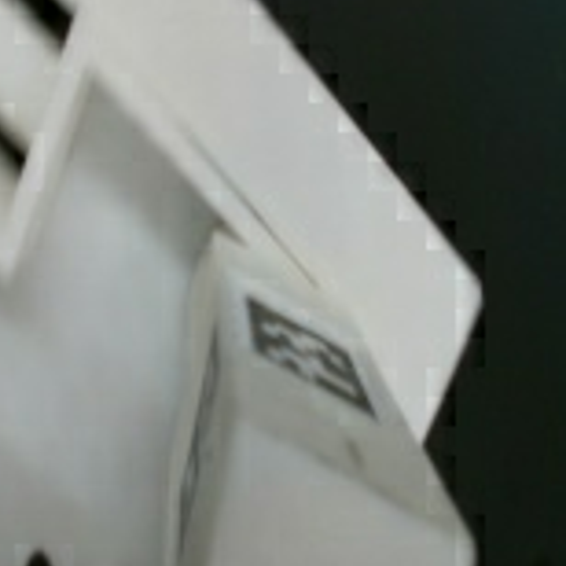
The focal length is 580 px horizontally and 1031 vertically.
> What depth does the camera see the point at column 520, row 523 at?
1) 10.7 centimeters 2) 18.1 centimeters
2)
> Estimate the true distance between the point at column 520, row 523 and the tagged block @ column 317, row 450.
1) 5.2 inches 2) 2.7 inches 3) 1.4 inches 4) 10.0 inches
1)
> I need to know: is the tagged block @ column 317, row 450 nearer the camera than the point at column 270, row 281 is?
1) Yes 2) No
1)
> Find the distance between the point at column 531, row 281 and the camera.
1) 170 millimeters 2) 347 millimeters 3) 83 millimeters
1)
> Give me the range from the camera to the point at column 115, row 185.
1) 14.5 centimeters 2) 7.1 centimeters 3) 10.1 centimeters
1)
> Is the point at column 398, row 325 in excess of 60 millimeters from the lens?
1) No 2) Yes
2)
